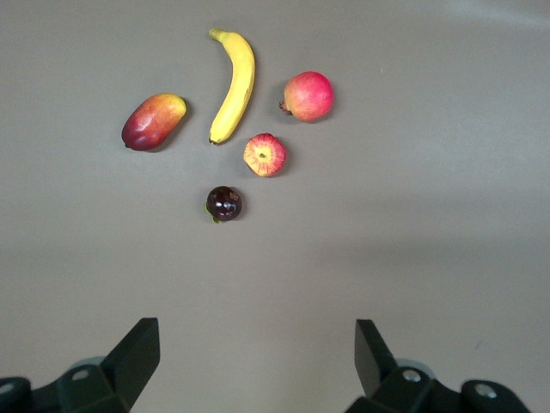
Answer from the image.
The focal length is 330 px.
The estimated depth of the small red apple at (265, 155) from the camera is 52.7cm.
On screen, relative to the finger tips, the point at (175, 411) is lower.
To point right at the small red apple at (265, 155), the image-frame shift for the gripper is up.
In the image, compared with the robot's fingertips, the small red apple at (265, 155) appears higher.
